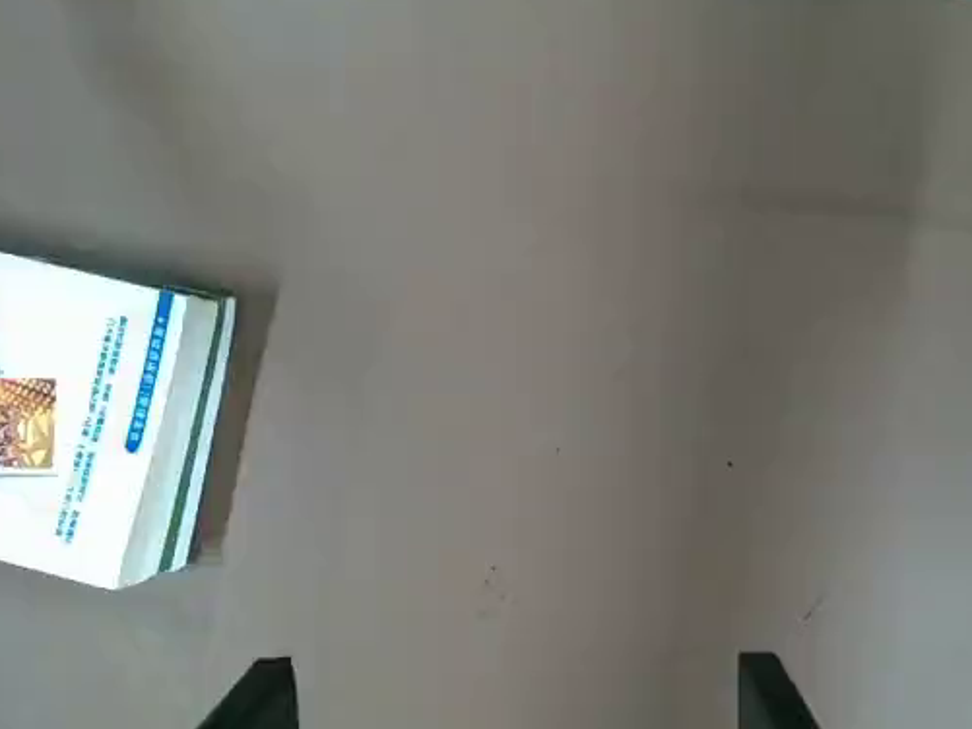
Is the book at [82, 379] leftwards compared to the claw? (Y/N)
Y
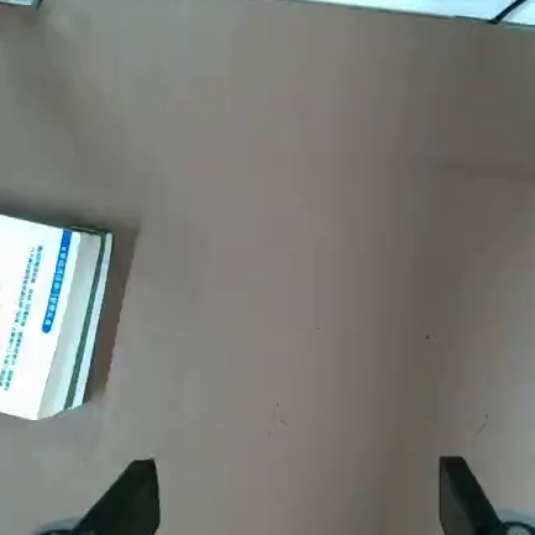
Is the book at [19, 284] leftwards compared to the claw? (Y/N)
Y
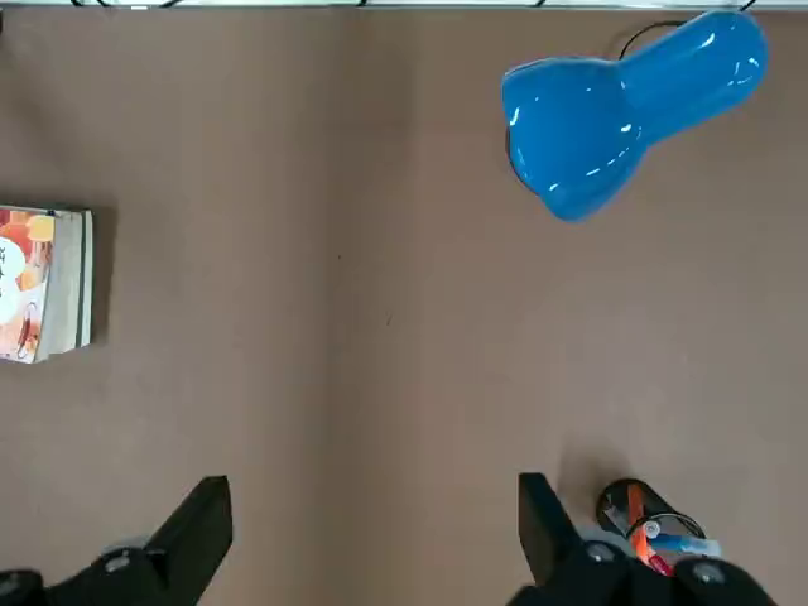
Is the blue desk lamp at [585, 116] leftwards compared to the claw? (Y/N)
N
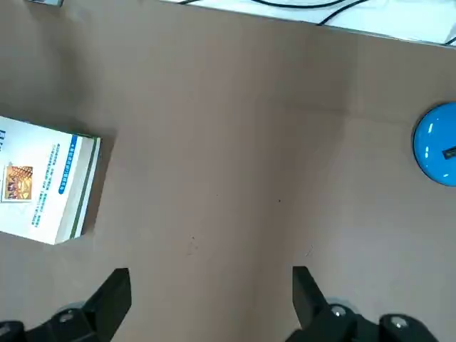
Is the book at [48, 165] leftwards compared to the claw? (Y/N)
Y
